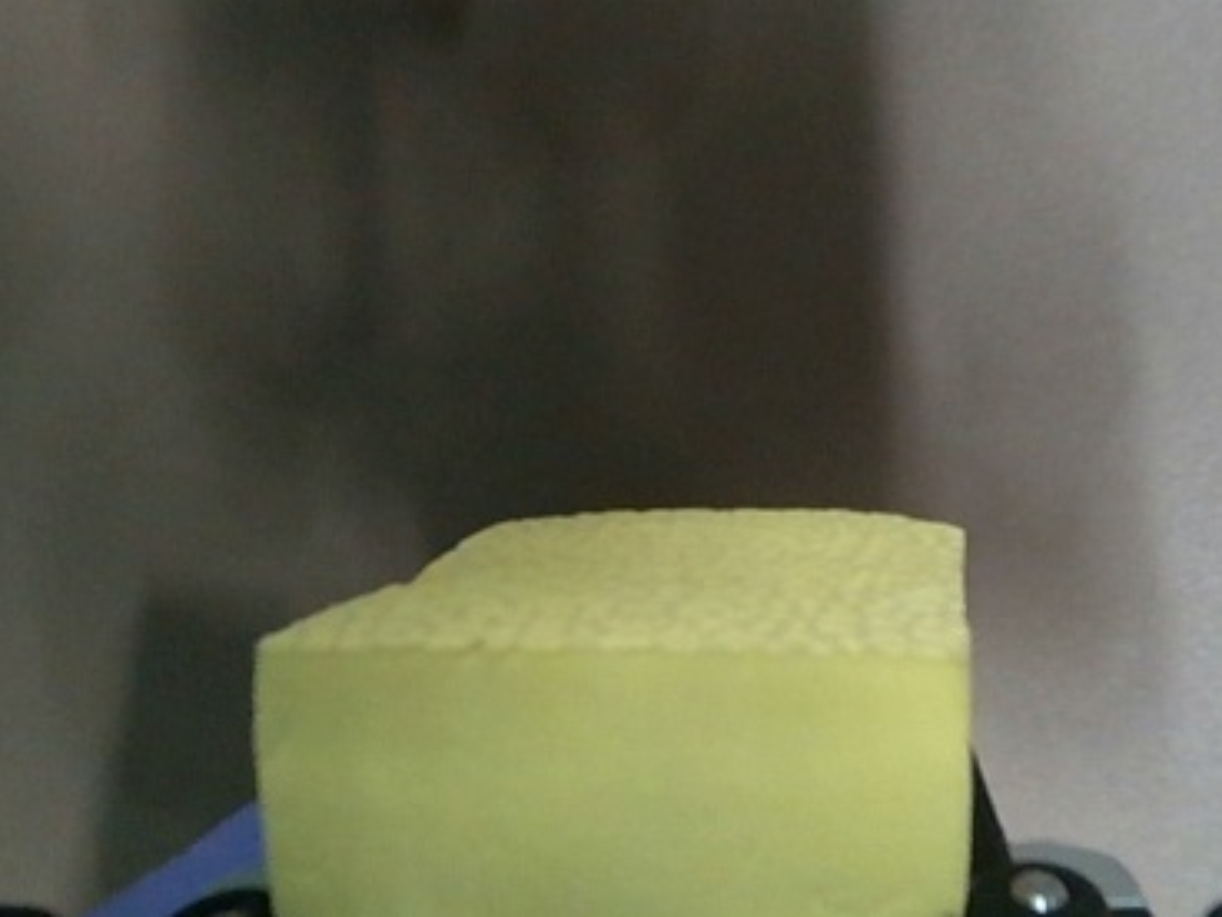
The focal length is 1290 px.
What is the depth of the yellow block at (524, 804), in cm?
10.1
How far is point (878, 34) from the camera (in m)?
0.182
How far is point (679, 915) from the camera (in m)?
0.095
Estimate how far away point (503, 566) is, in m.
0.140
